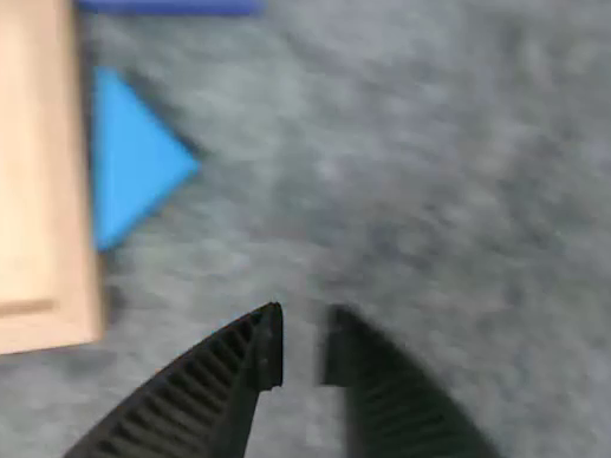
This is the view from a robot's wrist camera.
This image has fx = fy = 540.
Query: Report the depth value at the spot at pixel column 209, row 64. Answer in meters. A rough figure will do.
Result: ~0.15 meters
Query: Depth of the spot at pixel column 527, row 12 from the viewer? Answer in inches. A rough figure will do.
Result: ~6 inches
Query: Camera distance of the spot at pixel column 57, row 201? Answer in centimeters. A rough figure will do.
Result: ~14 centimeters
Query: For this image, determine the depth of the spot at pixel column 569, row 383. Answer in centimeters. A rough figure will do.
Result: ~16 centimeters
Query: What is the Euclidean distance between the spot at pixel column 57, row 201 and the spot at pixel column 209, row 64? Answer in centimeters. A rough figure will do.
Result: ~6 centimeters
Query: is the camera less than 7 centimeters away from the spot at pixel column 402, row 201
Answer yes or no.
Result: no
